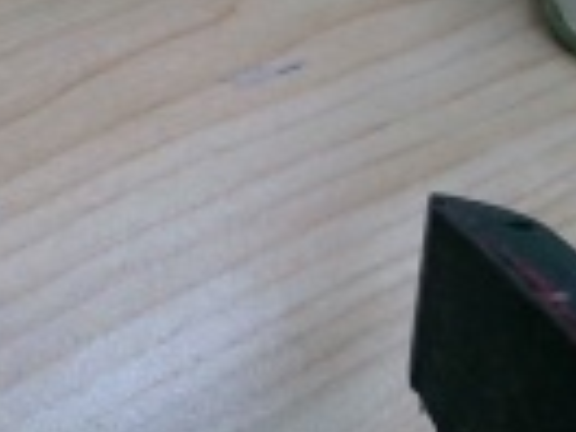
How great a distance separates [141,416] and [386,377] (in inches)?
1.51

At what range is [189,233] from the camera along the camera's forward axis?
16.0cm

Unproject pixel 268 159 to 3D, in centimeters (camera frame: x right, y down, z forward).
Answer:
(-0.4, -1.0, 17.6)

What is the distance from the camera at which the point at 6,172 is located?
16.1 cm

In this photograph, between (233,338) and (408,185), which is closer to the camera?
(233,338)

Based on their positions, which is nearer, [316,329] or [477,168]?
[316,329]

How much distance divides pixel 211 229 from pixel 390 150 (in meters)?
0.041

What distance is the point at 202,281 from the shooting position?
0.154m

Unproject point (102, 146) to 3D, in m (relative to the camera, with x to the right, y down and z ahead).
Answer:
(-0.034, -0.013, 0.170)

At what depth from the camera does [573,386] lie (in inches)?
3.05

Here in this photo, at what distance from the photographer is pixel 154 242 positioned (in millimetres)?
157

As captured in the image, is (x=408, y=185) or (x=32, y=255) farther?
(x=408, y=185)

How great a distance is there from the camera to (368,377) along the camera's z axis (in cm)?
14.9

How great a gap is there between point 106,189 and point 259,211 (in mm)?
27

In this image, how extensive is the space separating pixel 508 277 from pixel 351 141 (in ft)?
0.322

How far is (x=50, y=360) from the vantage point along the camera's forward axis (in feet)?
0.454

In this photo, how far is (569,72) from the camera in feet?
0.691

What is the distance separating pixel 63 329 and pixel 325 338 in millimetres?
41

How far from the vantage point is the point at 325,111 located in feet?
0.616

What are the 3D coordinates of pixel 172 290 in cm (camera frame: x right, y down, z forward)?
(-1.9, 1.2, 15.2)

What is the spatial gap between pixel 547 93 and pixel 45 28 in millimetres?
103
